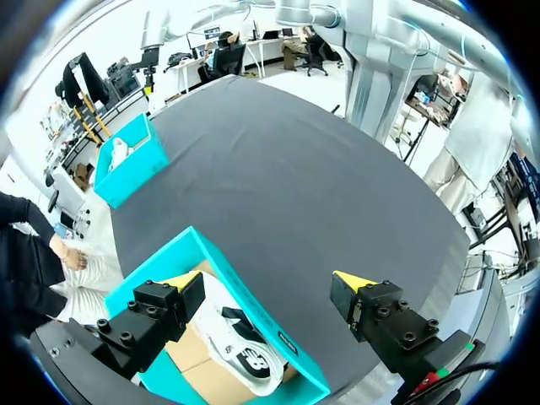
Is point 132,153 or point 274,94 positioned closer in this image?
point 132,153

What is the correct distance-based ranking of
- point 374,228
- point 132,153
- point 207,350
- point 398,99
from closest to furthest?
point 207,350 → point 374,228 → point 132,153 → point 398,99

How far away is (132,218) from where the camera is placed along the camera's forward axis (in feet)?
1.587

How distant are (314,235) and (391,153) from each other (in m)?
0.450

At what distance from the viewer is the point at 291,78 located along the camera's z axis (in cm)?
255.7

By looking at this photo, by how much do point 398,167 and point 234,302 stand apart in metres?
0.640

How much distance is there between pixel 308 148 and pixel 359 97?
0.535 m

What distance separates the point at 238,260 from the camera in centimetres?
39.9

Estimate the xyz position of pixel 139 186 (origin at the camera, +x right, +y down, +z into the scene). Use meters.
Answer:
(-0.493, -0.076, 0.548)

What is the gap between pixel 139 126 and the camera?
65.7 centimetres

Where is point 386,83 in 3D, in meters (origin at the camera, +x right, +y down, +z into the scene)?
(0.568, -0.595, 0.565)

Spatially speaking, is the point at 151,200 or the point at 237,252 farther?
the point at 151,200

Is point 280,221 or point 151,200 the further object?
point 151,200

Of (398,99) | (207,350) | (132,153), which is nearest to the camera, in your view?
(207,350)

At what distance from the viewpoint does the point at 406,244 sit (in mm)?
370

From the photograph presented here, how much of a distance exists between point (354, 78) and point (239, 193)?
87.9 centimetres

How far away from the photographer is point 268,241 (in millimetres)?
415

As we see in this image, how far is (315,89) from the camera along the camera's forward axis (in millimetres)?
2258

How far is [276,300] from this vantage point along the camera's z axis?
34.7 centimetres

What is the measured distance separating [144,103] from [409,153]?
378.3cm

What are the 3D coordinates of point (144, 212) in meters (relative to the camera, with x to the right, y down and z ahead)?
(-0.414, 0.018, 0.491)

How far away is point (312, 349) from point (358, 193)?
0.417 m

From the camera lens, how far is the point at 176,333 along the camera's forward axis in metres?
0.062
